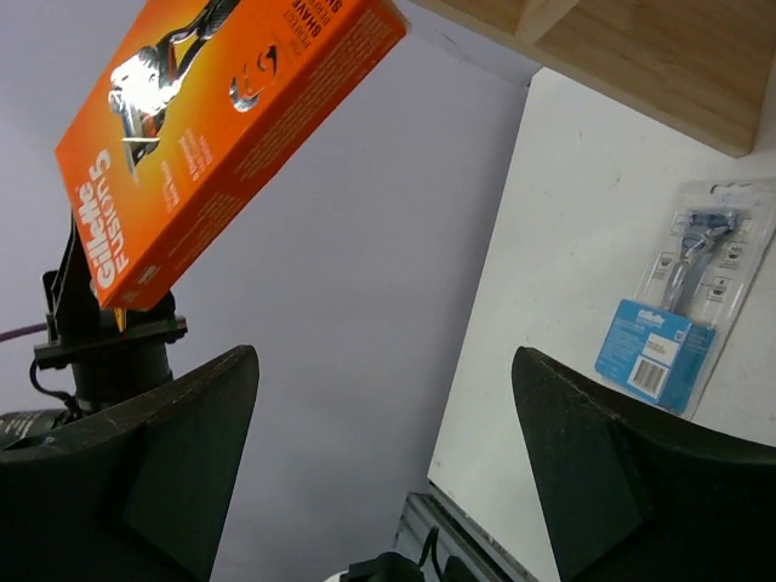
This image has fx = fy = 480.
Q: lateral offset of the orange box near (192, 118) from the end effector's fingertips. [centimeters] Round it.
7 cm to the left, more or less.

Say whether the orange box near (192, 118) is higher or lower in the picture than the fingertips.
In the picture, the orange box near (192, 118) appears higher than the fingertips.

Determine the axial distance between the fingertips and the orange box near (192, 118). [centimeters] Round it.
9 cm or so.

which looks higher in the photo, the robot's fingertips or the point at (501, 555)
The robot's fingertips are higher in the photo.

